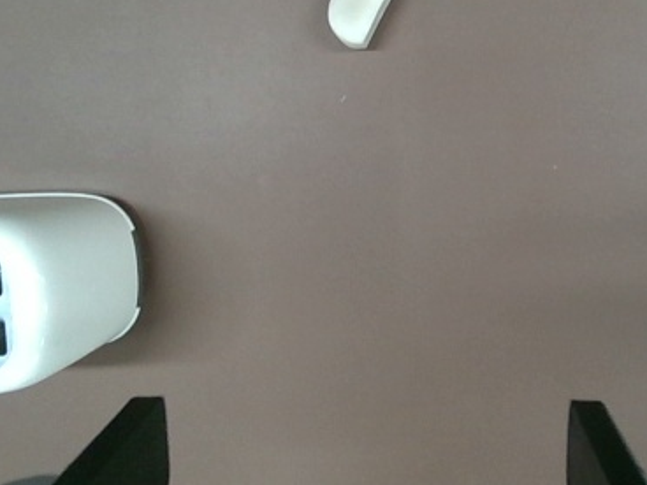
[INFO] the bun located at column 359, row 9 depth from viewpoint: 55.6 cm
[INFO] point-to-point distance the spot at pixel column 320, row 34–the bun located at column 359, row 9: 5.1 cm
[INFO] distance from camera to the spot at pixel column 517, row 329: 60.4 cm
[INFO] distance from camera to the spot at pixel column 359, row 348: 62.9 cm
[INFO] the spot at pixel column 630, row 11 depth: 55.0 cm
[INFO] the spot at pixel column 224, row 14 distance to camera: 60.5 cm
